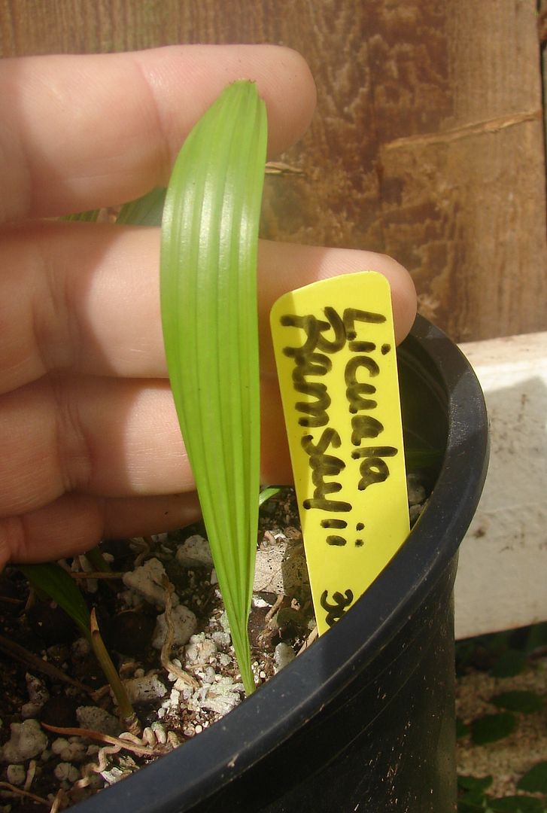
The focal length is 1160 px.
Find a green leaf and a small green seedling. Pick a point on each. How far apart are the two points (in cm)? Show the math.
Green leaf: at (219, 335), depth ≈ 13.4 cm
Small green seedling: at (85, 622), depth ≈ 16.3 cm
Offset across the image ≈ 4.4 cm
Depth offset = 16.3 − 13.4 = 2.9 cm
Straight-line distance = √(offset across the image² + depth offset²) = √(4.4² + 2.9²) = 5.3 cm
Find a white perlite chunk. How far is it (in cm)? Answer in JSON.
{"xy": [281, 567], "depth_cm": 17.6}
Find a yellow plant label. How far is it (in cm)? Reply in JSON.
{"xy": [344, 433], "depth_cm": 14.9}
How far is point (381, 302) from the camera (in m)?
0.142
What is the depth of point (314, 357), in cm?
14.5
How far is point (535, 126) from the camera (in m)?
0.233
